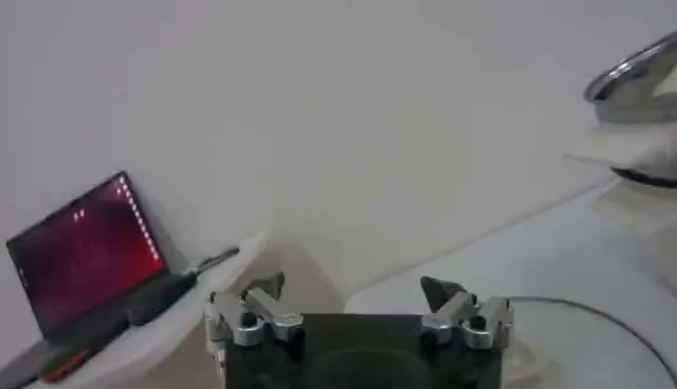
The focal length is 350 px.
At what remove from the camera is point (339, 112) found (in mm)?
649

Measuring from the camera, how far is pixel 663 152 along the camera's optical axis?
0.779 ft

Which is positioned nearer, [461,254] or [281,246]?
[461,254]

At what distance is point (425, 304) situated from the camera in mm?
564

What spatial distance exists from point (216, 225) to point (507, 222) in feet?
1.929

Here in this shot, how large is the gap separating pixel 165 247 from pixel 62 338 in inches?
9.45

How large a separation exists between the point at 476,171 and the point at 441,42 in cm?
23.3

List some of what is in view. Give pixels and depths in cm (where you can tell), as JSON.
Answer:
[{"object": "steamer", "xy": [634, 91]}, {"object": "laptop", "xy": [91, 259], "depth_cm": 77.4}]

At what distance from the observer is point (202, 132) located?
70.4 centimetres

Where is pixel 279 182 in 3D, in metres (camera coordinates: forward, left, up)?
(0.705, 0.114, 0.026)

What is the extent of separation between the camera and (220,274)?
1.758 ft

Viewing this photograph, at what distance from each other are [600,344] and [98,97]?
0.919 meters

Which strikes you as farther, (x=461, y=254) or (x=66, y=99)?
(x=66, y=99)

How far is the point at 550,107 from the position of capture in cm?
58.4

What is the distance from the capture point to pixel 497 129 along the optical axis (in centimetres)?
60.9

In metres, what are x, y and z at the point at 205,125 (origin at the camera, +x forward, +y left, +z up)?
(0.699, 0.262, 0.140)

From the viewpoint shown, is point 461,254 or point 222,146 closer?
point 461,254

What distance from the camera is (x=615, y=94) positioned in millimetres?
360
